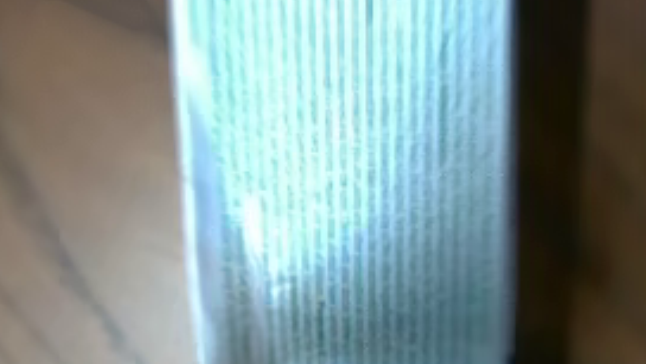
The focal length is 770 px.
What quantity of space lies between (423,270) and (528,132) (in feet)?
0.119

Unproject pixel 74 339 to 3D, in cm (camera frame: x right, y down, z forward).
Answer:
(-5.4, 3.5, 16.9)

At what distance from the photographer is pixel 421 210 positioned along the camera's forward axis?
113 millimetres

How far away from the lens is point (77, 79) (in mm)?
162

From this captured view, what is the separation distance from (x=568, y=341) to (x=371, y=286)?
44 mm

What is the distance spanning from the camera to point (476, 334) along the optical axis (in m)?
0.114

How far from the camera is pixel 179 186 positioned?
0.157 m

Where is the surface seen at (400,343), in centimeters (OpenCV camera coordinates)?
(1.2, 2.5, 11.6)

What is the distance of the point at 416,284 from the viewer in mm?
114

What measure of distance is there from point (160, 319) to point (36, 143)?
4.5 centimetres

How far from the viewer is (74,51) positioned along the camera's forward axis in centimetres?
16.2

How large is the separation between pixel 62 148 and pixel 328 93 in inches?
2.95

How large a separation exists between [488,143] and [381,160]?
1.6 cm

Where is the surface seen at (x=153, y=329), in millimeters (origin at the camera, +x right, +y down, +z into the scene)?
(-36, 31, 162)

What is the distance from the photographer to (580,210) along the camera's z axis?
133 mm

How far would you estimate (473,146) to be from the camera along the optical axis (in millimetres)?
111

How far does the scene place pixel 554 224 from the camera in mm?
135
